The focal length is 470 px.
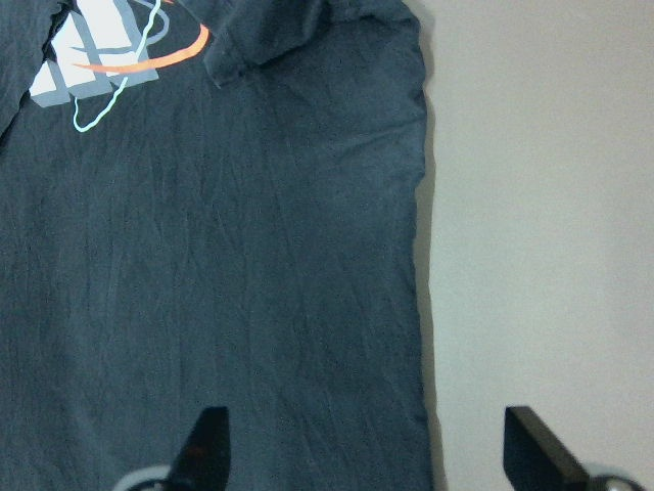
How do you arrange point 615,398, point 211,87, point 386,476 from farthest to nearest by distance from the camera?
point 211,87
point 386,476
point 615,398

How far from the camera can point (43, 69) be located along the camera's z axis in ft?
1.46

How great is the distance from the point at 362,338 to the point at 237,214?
13.2cm

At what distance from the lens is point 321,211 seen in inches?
13.08

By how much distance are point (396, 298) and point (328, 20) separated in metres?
0.20

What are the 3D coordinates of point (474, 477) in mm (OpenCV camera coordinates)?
(89, 142, 288)

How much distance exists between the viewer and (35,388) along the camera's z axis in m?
0.44

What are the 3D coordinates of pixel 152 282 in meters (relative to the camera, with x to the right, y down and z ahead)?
(-0.143, 0.032, 0.386)

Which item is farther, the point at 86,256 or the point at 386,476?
the point at 86,256

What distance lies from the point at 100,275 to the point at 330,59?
0.27 meters

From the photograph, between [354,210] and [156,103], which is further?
[156,103]

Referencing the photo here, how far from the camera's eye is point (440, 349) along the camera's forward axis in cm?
30.0

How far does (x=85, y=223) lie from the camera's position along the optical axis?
421 mm

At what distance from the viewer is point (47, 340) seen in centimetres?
43.4

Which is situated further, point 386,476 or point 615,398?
point 386,476

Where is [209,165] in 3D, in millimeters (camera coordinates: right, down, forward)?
(-92, -61, 369)

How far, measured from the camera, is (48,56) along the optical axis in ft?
1.47

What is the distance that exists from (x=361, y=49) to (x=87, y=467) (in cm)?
41.3

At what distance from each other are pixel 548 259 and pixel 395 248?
91 mm

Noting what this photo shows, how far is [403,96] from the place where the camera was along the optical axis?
1.050 feet

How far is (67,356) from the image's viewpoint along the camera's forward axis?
0.42 metres

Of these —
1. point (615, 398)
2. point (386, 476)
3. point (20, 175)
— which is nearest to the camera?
point (615, 398)

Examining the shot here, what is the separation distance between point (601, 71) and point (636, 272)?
116 millimetres
